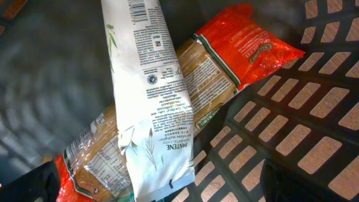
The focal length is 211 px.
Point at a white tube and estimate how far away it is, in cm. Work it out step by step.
Position in the image: (149, 97)
Endpoints: (114, 96), (185, 88)
Size in pixels = sqrt((185 - 114)**2 + (96 - 88)**2) = 71 px
Actual size ~ 6.2 cm
Depth = focal length * actual size / size in pixels = 211 * 6.2 / 71 = 18.4 cm
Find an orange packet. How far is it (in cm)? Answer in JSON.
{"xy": [238, 39], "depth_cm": 18.3}
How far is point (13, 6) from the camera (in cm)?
19.2
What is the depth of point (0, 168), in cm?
24.1
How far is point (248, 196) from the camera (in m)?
0.151
